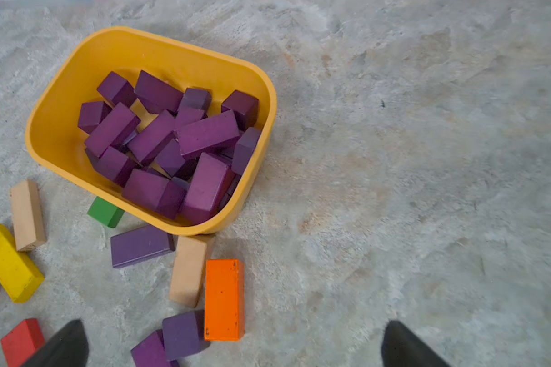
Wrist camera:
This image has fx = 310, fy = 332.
The arm brings its fingertips to the cube at x=241, y=101 by translating the gripper 0.3 cm to the left, 0.4 cm up and 23.0 cm forward.
Aligning the claw with the yellow storage bin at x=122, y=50 in the gripper's own frame takes 14.0 cm to the left and 3.7 cm up.
The straight-line distance between the gripper tips and the orange brick at x=226, y=326 is 17.2 cm.
The axial distance from the jaws to the yellow storage bin is 30.8 cm.
